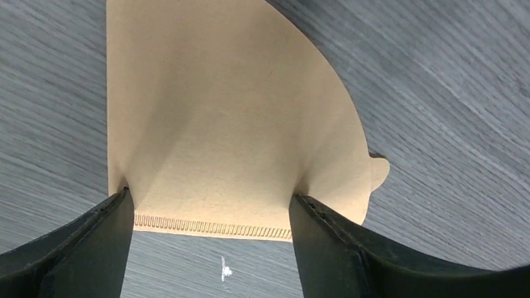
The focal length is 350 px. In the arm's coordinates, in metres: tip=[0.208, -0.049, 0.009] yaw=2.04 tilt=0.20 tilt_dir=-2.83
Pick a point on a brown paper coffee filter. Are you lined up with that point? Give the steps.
Brown paper coffee filter: at (236, 129)
Going straight down, the gripper lands at: (213, 199)
Offset right in the image ≈ 0.008 m
Offset up in the image ≈ 0.036 m
Image right, in the arm's axes = (cos(yaw), sin(yaw)) = (cos(2.04), sin(2.04)) = (-0.452, 0.892)
Image up, in the arm's axes = (-sin(yaw), cos(yaw)) = (-0.892, -0.452)
Move = offset right × image right + offset up × image up = 0.008 × (-0.452, 0.892) + 0.036 × (-0.892, -0.452) = (-0.036, -0.009) m
Goal = tip + move = (0.208, -0.049) + (-0.036, -0.009) = (0.172, -0.058) m
Length of the move = √((-0.036)² + (-0.009)²) = 0.037 m
Lined up (within 0.02 m)? 0.037 ≥ 0.02, so no
